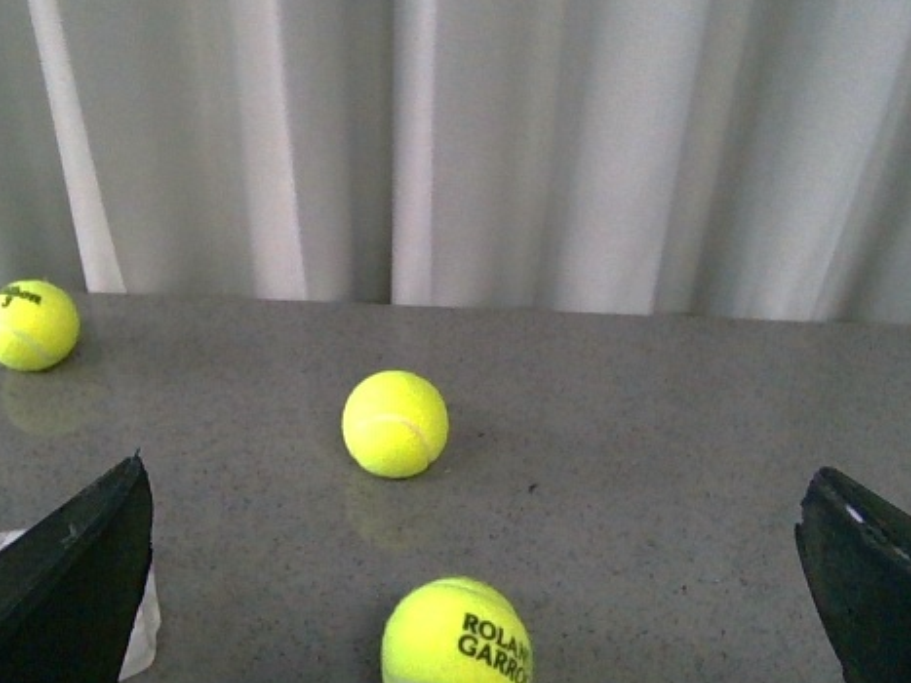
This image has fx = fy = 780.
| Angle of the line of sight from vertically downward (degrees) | 58 |
